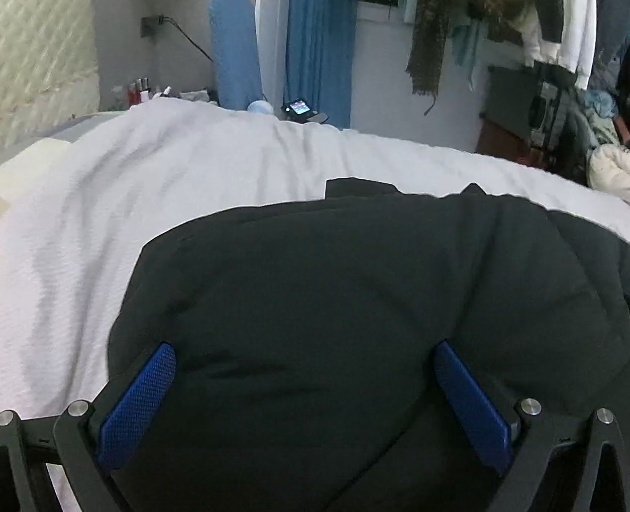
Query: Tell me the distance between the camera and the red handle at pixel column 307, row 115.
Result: There isn't a red handle in this view.
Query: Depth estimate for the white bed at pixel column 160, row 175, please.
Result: 39.7cm
